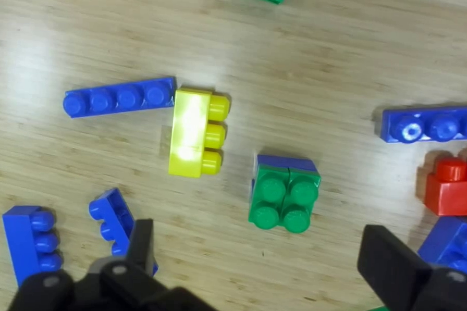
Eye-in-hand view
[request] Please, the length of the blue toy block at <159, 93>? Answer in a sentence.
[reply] Tip to tip, the blue toy block at <159, 93> measures about 12.8 cm.
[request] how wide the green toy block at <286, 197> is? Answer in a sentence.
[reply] Measured across, the green toy block at <286, 197> comes to 6.3 cm.
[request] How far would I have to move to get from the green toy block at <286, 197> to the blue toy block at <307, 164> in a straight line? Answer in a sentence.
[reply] The straight-line distance between the green toy block at <286, 197> and the blue toy block at <307, 164> is 5.5 cm.
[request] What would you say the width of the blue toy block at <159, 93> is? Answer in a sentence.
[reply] Measured across, the blue toy block at <159, 93> comes to 3.1 cm.
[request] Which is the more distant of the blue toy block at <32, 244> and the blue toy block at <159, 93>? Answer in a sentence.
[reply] Of the blue toy block at <32, 244> and the blue toy block at <159, 93>, the more distant from the viewpoint is the blue toy block at <32, 244>.
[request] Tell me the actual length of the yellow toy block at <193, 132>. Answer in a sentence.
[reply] The estimated length of the yellow toy block at <193, 132> is 9.9 cm.
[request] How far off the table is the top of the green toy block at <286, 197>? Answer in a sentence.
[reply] The top of the green toy block at <286, 197> is 7.8 cm above the table.
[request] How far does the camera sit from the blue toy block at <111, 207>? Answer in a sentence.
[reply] The z-distance from the camera to the blue toy block at <111, 207> is 47.8 cm.
